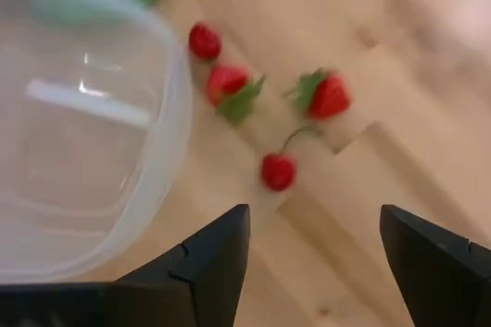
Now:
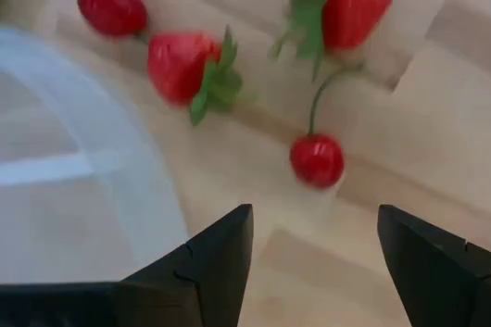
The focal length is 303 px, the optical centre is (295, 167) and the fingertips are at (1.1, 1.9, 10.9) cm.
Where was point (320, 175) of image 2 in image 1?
[277, 177]
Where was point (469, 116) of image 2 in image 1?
[374, 189]
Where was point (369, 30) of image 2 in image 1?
[333, 113]
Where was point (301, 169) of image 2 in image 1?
[265, 172]
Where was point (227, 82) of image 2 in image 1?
[243, 107]
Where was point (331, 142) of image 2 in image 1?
[290, 163]
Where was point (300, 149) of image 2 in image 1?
[271, 156]
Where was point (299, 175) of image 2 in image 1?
[262, 176]
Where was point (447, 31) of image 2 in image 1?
[374, 137]
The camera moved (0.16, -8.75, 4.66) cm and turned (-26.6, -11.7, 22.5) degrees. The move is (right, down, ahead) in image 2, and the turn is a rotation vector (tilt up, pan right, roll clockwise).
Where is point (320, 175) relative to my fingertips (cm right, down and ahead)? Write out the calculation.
Same point in image 1: (277, 177)
Lens distortion: small
Without the rotation = (277, 177) rotated by (26.6, 11.7, -22.5) degrees = (316, 25)
Shift in y = 25 - 175 = -150 px
Pixels from centre = 25 - 167 = -142 px
Depth = (focal length × move down - pixels from centre × move ahead) / shift = (303 × (-8.75) - (-142) × 4.66) / (-150) = (-2651.25 - (-661.72)) / (-150) = -1989.53 / (-150) = 13.3 cm
Right of the camera = (x - centre x) × depth / focal length = (320 - 295) × 13.3 / 303 = 1.1 cm
Down from the camera = (y - centre y) × depth / focal length = (175 - 167) × 13.3 / 303 = 0.4 cm
Offset = (right, down, depth) - fingertips = (1.1, 0.4, 13.3) - (1.1, 1.9, 10.9) = (0.0, -1.5, 2.4) cm
Between the fingers? no
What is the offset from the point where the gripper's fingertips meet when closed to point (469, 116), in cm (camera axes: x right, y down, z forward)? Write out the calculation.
Same point in image 1: (374, 189)
Lens distortion: small
Without the rotation = (374, 189) rotated by (26.6, 11.7, -22.5) degrees = (429, -14)
Shift in y = -14 - 116 = -130 px
Pixels from centre = -14 - 167 = -181 px
Depth = (focal length × move down - pixels from centre × move ahead) / shift = (303 × (-8.75) - (-181) × 4.66) / (-130) = (-2651.25 - (-843.46)) / (-130) = -1807.79 / (-130) = 13.9 cm
Right of the camera = (x - centre x) × depth / focal length = (469 - 295) × 13.9 / 303 = 8.0 cm
Down from the camera = (y - centre y) × depth / focal length = (116 - 167) × 13.9 / 303 = -2.3 cm
Offset = (right, down, depth) - fingertips = (8.0, -2.3, 13.9) - (1.1, 1.9, 10.9) = (6.9, -4.2, 3.0) cm
Between the fingers? no
